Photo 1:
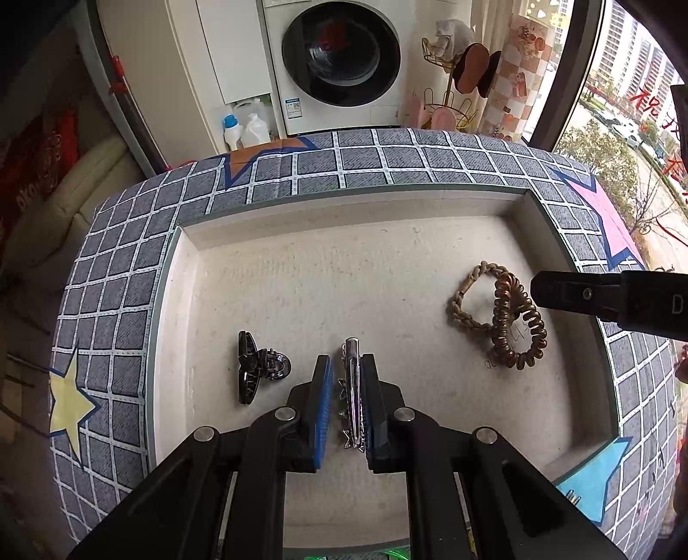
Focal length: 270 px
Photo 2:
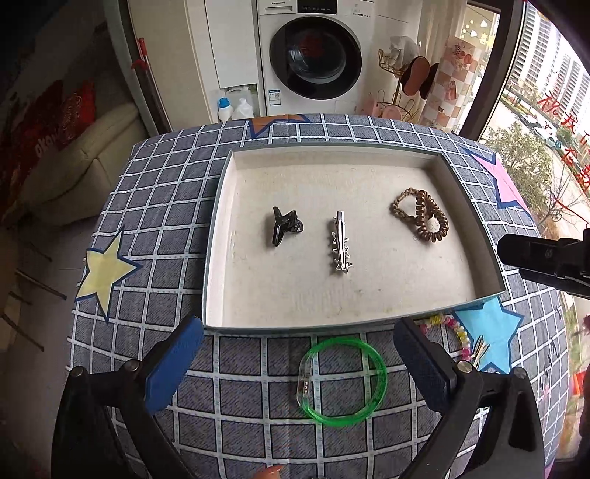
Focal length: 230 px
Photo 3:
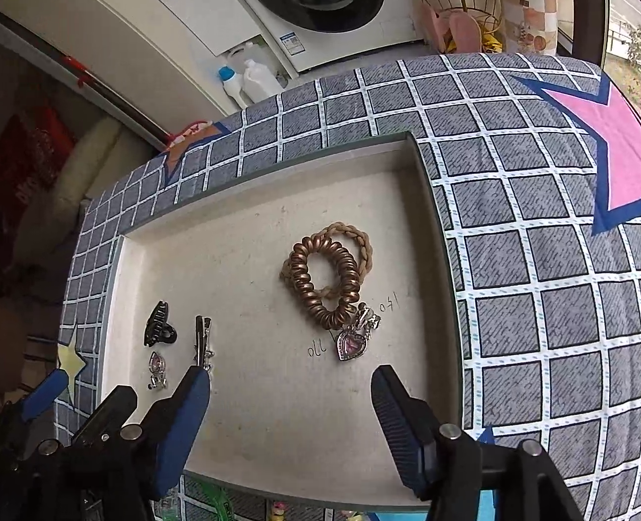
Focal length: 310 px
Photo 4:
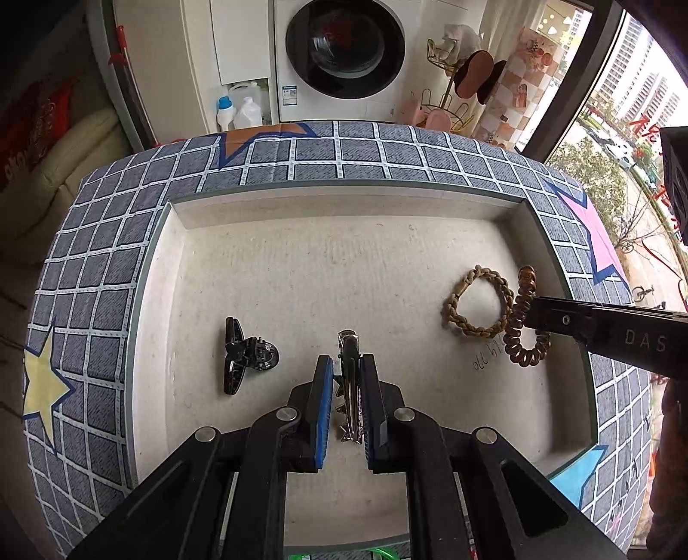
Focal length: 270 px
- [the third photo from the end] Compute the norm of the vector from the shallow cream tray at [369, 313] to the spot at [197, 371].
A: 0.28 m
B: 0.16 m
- B
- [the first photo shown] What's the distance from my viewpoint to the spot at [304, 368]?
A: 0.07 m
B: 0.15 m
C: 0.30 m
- B
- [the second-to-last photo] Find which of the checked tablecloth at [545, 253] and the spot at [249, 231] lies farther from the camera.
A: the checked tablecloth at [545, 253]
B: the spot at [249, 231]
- B
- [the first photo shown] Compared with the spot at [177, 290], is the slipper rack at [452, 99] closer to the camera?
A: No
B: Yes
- A
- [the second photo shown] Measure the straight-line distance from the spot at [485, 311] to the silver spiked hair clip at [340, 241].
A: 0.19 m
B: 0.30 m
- A
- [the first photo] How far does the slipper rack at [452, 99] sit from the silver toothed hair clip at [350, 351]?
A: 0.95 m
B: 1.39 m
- B
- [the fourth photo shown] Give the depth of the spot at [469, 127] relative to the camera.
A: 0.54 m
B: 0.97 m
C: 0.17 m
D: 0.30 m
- B
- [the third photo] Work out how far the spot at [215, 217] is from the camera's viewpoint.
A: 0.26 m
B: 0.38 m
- A
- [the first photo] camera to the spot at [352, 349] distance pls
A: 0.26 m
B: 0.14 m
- B
